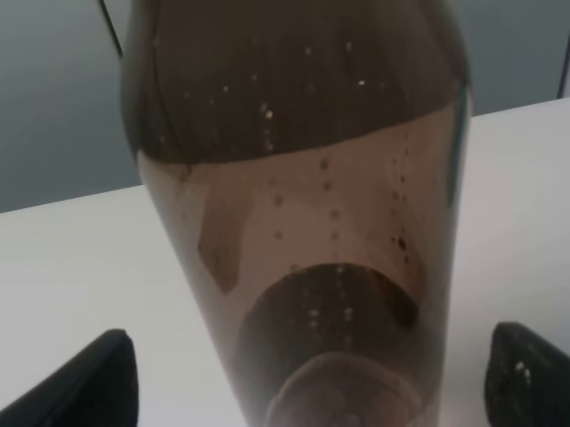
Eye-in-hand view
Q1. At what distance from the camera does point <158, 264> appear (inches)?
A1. ~11.8 inches

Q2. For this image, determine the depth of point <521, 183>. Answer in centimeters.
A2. ~31.2 centimeters

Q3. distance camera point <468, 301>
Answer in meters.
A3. ~0.253 meters

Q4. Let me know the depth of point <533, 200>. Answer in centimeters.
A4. ~30.0 centimeters

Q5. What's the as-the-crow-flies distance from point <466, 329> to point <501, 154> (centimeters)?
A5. ~13.9 centimeters

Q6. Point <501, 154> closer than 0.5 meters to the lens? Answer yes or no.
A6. Yes

